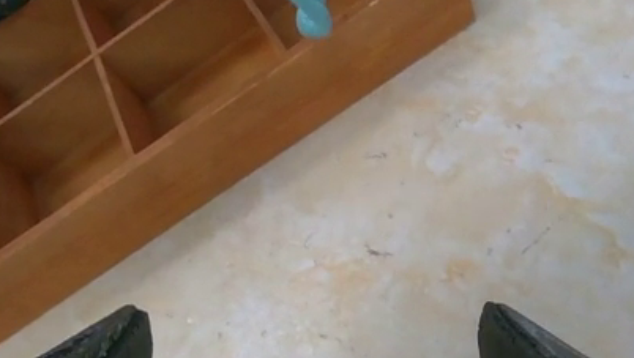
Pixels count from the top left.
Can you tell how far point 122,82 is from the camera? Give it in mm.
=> I'd estimate 379mm.
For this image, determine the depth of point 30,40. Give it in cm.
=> Somewhere near 43.6cm.
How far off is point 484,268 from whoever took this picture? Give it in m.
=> Estimated at 0.274m.
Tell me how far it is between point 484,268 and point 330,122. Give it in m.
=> Straight line: 0.114m.
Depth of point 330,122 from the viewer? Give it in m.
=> 0.346m.
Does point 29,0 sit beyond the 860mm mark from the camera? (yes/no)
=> no
